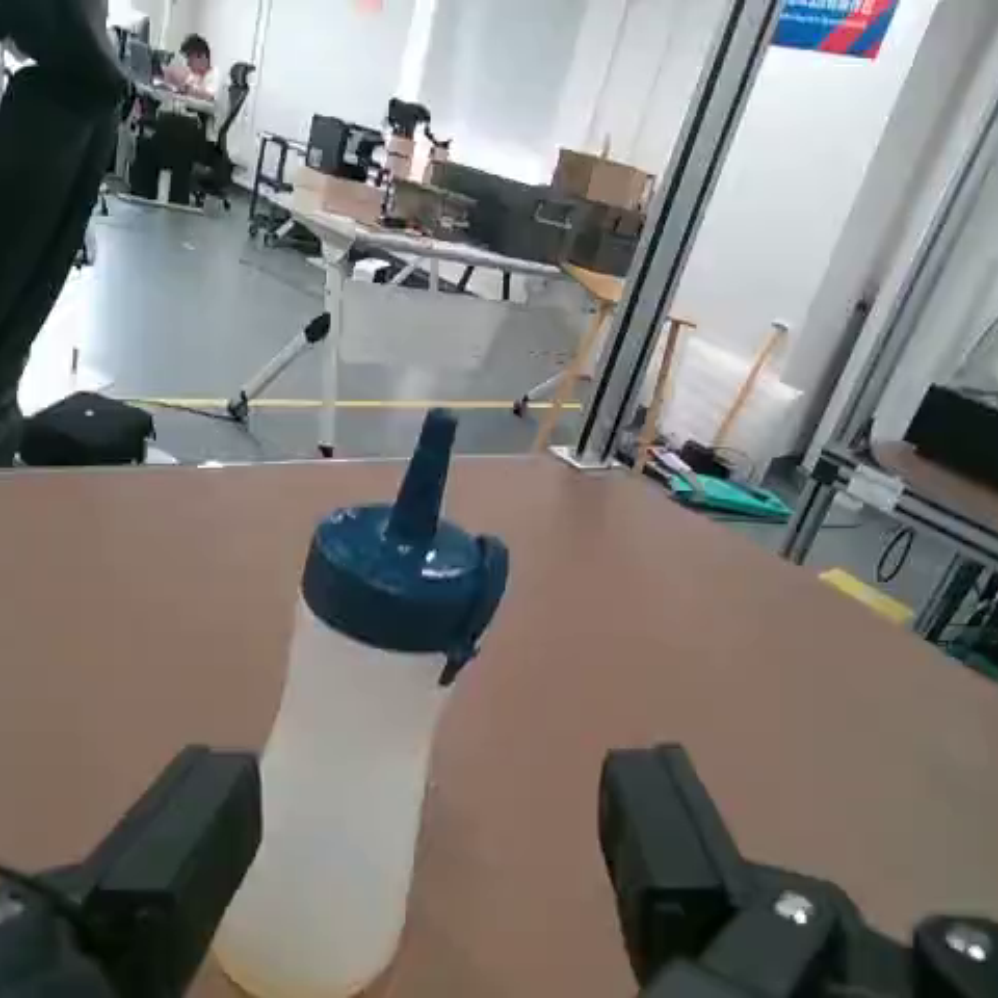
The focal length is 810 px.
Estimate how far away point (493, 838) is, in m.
0.354
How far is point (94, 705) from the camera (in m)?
0.359
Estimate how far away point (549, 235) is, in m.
2.690
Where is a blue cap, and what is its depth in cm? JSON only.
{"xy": [400, 581], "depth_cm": 20.9}
